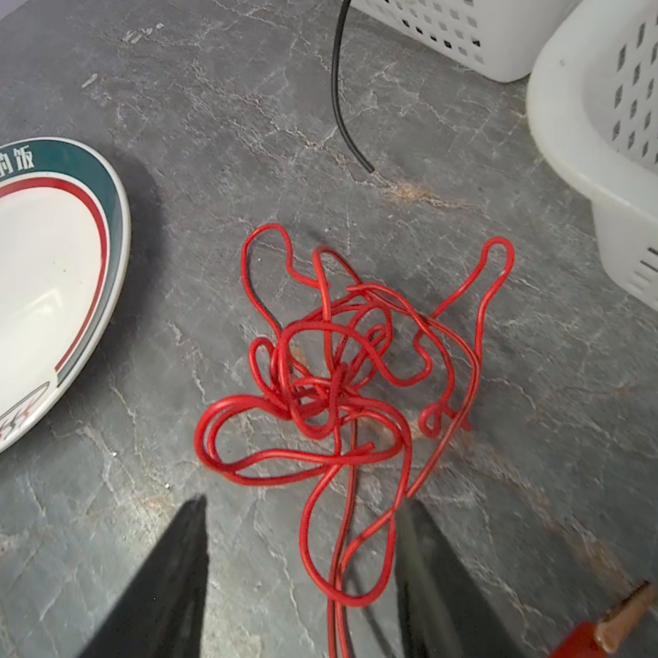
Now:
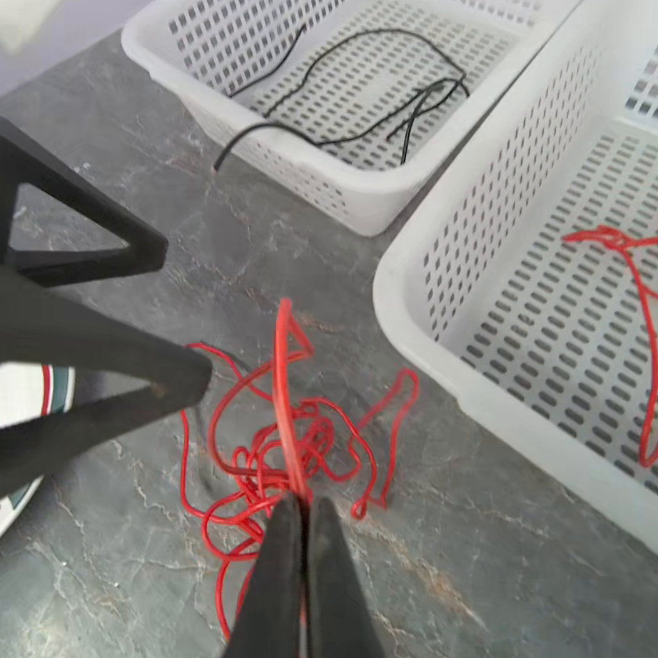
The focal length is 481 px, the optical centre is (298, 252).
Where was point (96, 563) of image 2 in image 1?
[147, 458]
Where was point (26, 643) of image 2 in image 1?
[71, 532]
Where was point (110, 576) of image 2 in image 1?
[160, 476]
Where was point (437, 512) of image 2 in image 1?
[598, 456]
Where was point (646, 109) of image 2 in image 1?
out of view
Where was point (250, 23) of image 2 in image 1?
out of view
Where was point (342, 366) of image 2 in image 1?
[461, 251]
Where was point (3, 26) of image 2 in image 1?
moved
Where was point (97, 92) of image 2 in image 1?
out of view
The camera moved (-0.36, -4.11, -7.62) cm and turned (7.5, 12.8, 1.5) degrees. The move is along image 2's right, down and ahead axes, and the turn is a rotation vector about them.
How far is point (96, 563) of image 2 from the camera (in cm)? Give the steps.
In image 1: (147, 458)
Lens distortion: small, but non-square pixels can throw off triangulation
Depth by eye ~ 27.1 cm
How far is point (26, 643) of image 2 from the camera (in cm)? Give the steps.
In image 1: (71, 532)
Lens distortion: small, but non-square pixels can throw off triangulation
Depth by eye ~ 25.5 cm
